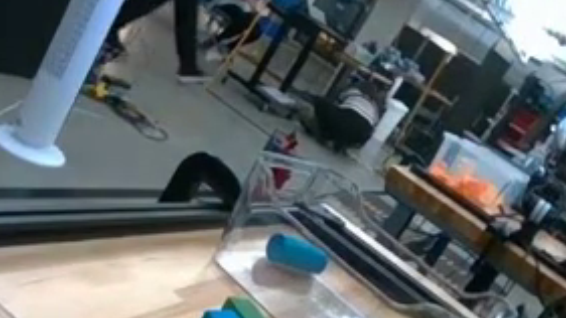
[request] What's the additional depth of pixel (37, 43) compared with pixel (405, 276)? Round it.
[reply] 269cm.
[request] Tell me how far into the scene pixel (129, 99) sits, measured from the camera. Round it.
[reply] 430cm.
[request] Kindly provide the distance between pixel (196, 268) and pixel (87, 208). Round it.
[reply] 10cm.
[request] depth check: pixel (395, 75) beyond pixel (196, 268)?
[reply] Yep.
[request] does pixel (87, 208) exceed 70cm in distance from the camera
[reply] Nope.
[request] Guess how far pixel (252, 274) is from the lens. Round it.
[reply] 60cm.
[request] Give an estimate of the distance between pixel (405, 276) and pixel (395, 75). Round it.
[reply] 393cm.
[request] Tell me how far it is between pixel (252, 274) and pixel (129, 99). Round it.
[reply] 384cm.
